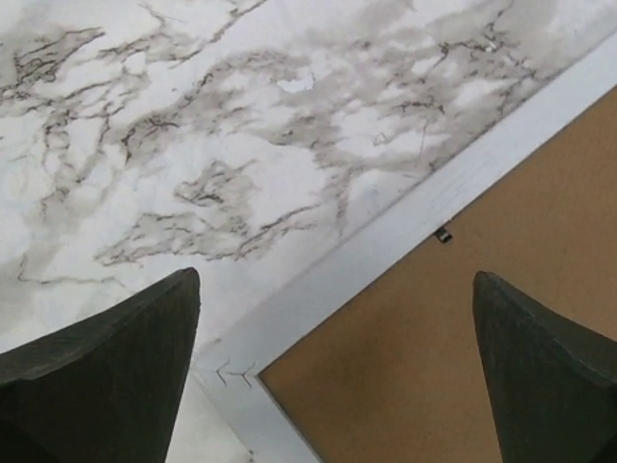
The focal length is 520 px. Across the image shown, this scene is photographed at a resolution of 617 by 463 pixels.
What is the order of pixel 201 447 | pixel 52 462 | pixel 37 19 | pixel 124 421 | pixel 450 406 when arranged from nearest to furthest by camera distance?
pixel 52 462 → pixel 124 421 → pixel 450 406 → pixel 201 447 → pixel 37 19

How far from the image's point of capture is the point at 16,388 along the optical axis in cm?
7.5

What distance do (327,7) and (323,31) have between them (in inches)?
0.46

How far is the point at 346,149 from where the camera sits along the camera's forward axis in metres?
0.227

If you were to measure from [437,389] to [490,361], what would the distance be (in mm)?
74

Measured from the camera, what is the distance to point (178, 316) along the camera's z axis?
0.448 ft

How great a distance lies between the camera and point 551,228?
0.660ft

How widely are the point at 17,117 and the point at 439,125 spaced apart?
18.2cm

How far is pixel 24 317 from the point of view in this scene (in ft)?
0.732

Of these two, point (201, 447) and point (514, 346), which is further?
point (201, 447)

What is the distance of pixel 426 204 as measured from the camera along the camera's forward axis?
20.1 cm

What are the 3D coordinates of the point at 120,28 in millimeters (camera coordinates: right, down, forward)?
(-83, -90, 235)

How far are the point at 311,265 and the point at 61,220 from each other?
0.106 meters

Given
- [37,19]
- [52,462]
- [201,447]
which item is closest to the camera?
[52,462]

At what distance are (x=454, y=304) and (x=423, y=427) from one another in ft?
0.157

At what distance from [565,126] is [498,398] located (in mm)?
133

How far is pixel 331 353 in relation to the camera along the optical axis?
7.79 inches

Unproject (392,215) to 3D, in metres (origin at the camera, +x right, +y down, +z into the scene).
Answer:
(0.033, -0.006, 0.202)

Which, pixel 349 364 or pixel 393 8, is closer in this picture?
pixel 349 364

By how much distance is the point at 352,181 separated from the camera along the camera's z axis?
225mm

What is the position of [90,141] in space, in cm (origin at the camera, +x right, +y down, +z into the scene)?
(-9.2, -3.9, 23.0)

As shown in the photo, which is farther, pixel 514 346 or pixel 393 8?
pixel 393 8

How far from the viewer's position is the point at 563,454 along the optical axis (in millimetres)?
82
